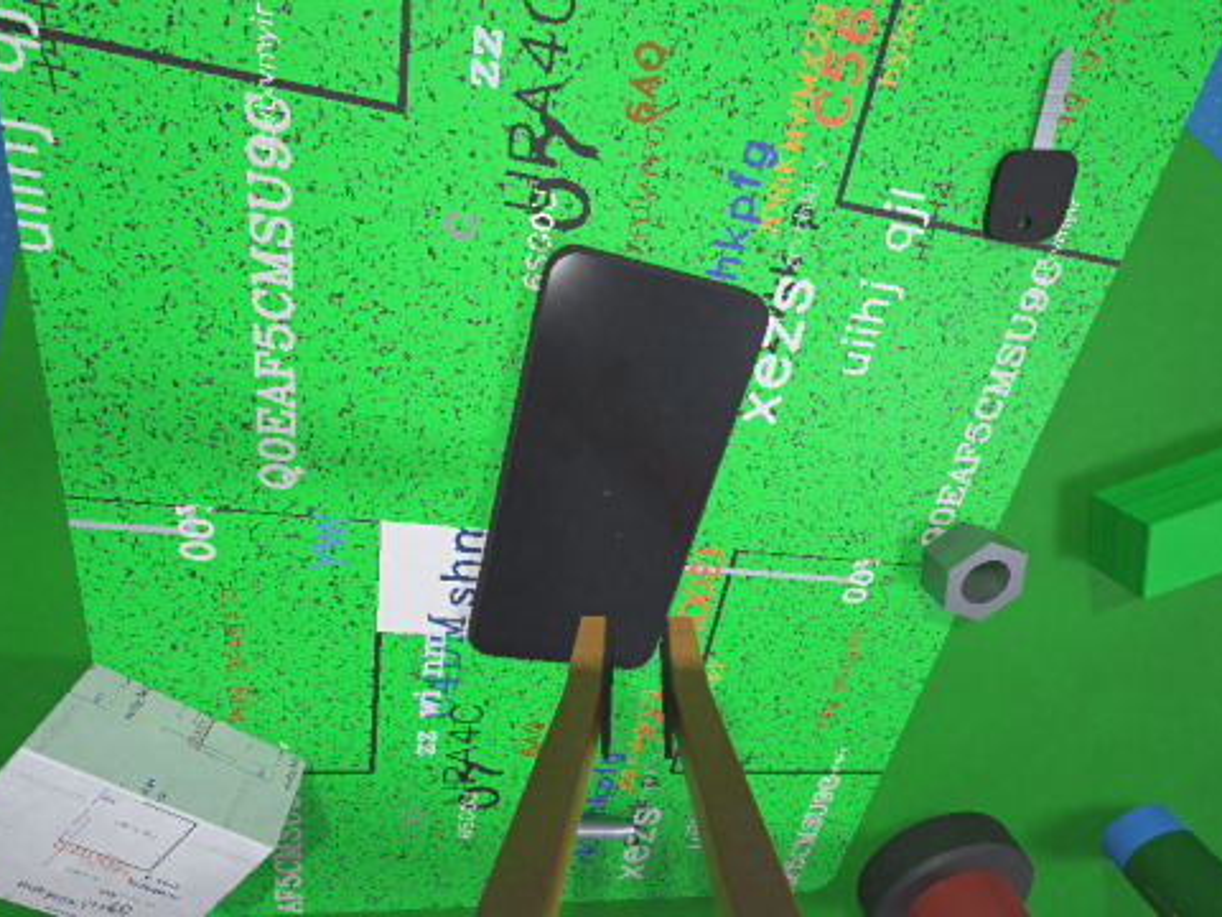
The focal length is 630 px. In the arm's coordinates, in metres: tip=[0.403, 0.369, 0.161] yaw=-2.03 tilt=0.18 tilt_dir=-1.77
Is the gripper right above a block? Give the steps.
Block: pixel (1215, 510)
Going straight down, the gripper lands at: (605, 514)
Offset right in the image ≈ 0.224 m
Offset up in the image ≈ -0.010 m
Image right, in the arm's axes = (cos(yaw), sin(yaw)) = (cos(-2.03), sin(-2.03)) = (-0.443, -0.896)
Image up, in the arm's axes = (-sin(yaw), cos(yaw)) = (0.896, -0.443)
Move = offset right · image right + offset up · image up = 0.224 · (-0.443, -0.896) + (-0.010) · (0.896, -0.443) = (-0.108, -0.196) m
New position = tip + move = (0.403, 0.369) + (-0.108, -0.196) = (0.295, 0.173) m
Distance to move = √((-0.108)² + (-0.196)²) = 0.224 m
Lined up (within 0.02 m)? 0.224 ≥ 0.02, so no
